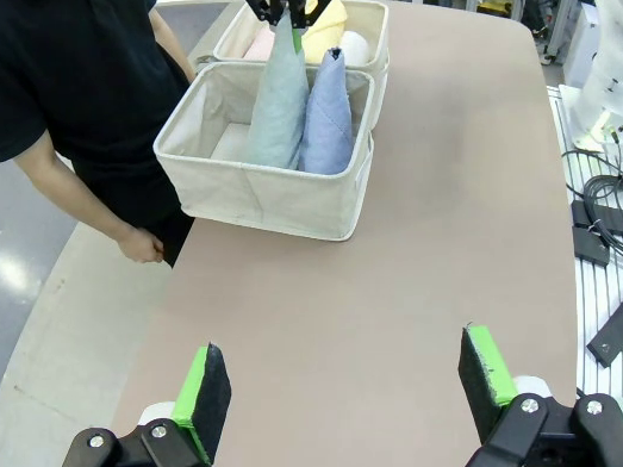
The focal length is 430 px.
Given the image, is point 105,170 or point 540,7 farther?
point 540,7

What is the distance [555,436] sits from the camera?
8.0 cm

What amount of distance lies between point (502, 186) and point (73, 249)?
1755 mm

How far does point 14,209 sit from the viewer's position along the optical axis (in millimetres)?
1900

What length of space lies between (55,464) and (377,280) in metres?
1.440

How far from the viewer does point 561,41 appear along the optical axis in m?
2.064

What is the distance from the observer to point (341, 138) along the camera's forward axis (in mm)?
592

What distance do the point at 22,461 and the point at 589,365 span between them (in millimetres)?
1821

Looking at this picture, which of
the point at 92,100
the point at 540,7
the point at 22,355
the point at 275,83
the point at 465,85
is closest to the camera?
the point at 275,83

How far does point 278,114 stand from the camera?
58.6 centimetres

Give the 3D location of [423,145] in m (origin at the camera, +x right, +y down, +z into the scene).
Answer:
(0.194, -0.150, 0.717)

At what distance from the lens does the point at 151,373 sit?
534mm

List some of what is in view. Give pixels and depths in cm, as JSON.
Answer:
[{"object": "black shirt", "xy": [61, 41], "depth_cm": 52.2}, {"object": "grey-blue cone towel", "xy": [329, 112], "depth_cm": 57.8}, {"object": "light blue cone towel", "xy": [279, 106], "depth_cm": 57.9}]

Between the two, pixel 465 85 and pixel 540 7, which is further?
pixel 540 7

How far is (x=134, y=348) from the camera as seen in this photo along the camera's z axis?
1.473m

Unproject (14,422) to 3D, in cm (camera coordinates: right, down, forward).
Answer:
(-116.9, 76.2, 130.8)

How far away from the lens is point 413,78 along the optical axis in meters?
0.816

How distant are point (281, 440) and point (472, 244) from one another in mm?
381
